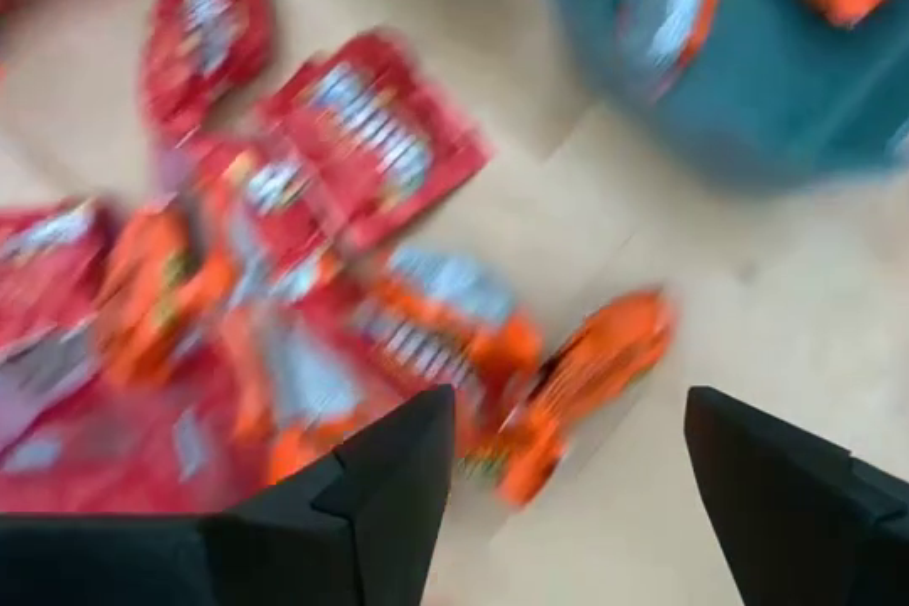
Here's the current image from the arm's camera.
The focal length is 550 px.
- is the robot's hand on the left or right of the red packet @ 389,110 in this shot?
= right
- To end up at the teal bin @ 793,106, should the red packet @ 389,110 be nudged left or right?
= right
